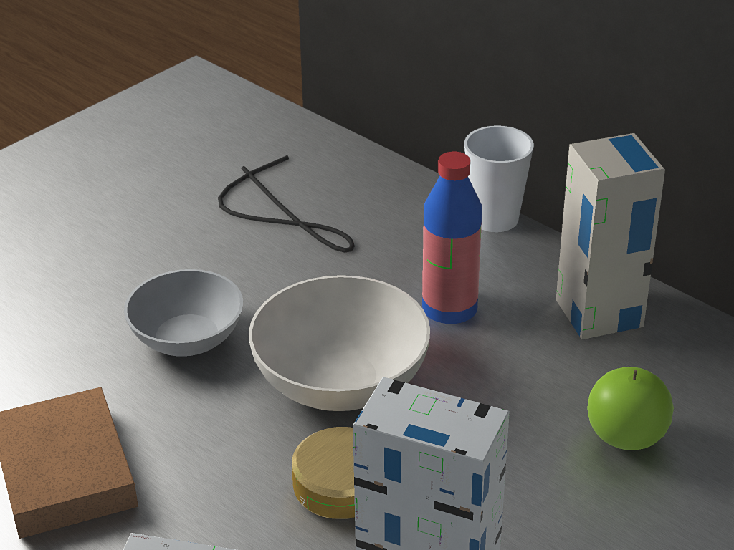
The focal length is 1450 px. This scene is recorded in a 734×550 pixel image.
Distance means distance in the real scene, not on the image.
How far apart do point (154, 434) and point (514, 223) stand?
47.5 centimetres

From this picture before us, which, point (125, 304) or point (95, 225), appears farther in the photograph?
point (95, 225)

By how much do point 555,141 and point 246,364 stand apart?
22.86 inches

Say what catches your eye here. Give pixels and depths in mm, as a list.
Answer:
- bottle (451,243): 1381 mm
- bowl (338,339): 1412 mm

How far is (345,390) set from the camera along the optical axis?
1.276 metres

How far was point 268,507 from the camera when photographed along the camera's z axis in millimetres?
1246

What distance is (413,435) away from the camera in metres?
1.075

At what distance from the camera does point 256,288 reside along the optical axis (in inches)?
58.63

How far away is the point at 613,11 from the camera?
1.630 metres

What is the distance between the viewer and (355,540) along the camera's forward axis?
1.216 meters

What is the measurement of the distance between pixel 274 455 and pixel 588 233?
1.165 ft

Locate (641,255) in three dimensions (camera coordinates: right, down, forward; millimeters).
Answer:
(260, -19, 1375)

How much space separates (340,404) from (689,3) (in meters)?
0.609

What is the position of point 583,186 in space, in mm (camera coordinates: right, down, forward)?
(200, -82, 1341)

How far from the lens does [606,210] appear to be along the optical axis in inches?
52.32

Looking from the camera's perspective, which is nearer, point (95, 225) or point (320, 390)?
point (320, 390)

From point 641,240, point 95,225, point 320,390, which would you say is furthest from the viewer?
point 95,225

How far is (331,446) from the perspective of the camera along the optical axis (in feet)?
4.117
